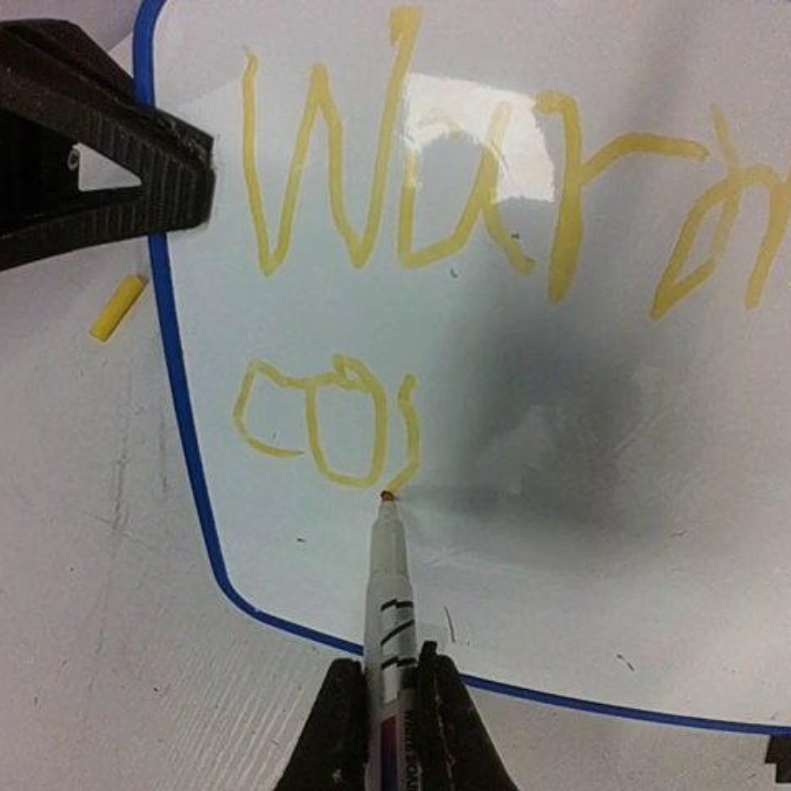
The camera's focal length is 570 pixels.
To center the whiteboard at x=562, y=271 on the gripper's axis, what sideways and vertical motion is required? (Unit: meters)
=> right by 0.032 m, then up by 0.062 m
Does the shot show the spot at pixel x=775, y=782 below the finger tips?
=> yes
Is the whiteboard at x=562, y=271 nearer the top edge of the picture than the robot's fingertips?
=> yes
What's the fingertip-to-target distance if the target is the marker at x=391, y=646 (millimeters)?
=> 8 mm
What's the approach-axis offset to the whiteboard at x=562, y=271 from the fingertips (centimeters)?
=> 4.4 cm
